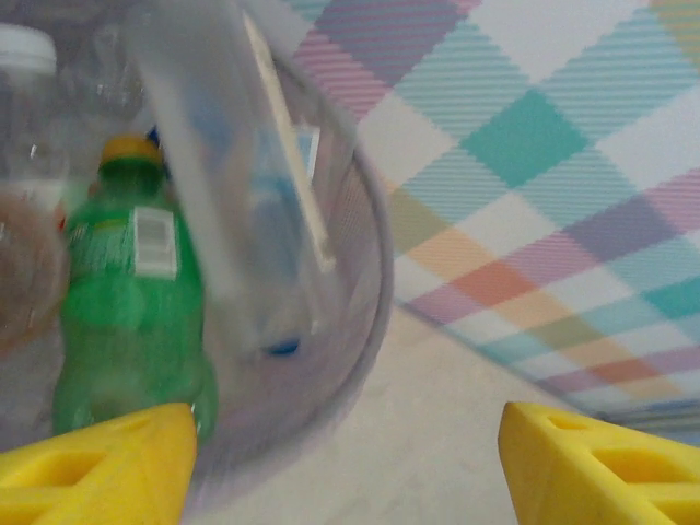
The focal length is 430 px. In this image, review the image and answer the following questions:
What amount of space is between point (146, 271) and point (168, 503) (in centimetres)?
11.6

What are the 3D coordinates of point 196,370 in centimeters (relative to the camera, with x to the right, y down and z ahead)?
(-6.2, 4.4, 17.9)

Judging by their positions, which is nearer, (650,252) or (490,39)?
(490,39)

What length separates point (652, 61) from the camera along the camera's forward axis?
33.1 cm

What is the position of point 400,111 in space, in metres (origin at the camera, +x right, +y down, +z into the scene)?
(0.054, -0.145, 0.407)

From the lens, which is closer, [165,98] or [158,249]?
[158,249]

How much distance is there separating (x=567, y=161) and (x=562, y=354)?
0.438 metres

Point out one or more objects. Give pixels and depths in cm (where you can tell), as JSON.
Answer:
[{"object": "blurred clear bottle", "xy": [224, 164]}, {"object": "bin", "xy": [366, 284], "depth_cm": 24.8}, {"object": "yellow cap", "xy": [130, 148], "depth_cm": 22.1}]

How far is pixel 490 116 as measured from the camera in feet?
1.296

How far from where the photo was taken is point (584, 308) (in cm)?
61.6

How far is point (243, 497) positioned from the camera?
0.426 m

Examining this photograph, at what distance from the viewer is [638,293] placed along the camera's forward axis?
0.566m

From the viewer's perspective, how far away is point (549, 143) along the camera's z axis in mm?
407

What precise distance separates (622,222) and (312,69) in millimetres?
371

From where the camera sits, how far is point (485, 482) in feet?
2.051

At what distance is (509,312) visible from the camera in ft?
2.150

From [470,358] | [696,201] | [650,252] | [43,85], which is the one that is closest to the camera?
[43,85]

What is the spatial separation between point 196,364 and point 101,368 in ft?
0.117
